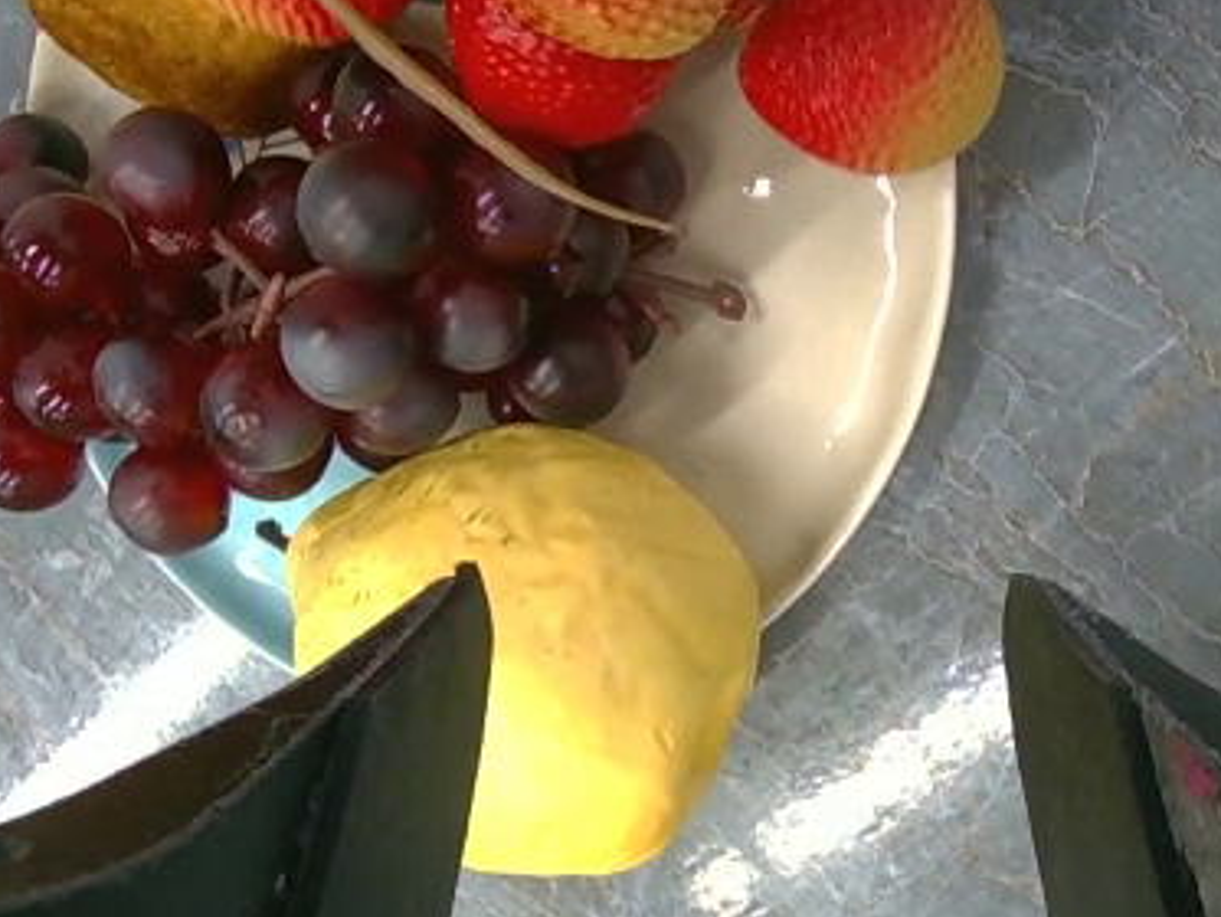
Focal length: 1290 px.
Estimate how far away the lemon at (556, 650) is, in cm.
21.2
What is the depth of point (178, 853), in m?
0.07
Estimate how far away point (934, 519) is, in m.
0.24
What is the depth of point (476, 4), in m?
0.18
